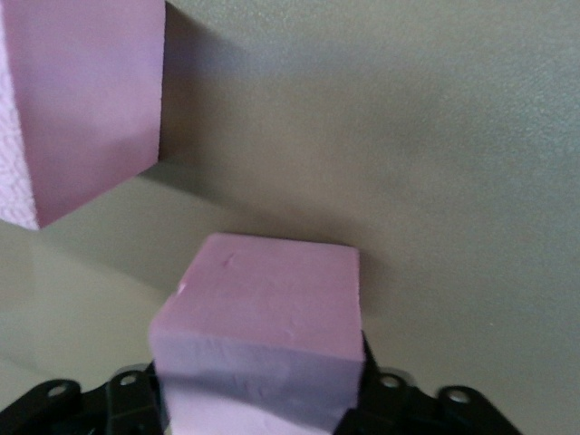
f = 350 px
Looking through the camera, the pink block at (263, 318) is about 11 centimetres away.
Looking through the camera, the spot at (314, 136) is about 13 centimetres away.
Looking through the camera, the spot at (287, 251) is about 14 centimetres away.
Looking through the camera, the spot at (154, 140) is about 14 centimetres away.
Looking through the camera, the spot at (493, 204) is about 13 centimetres away.
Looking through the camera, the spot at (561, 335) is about 15 centimetres away.
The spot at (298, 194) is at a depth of 14 centimetres.
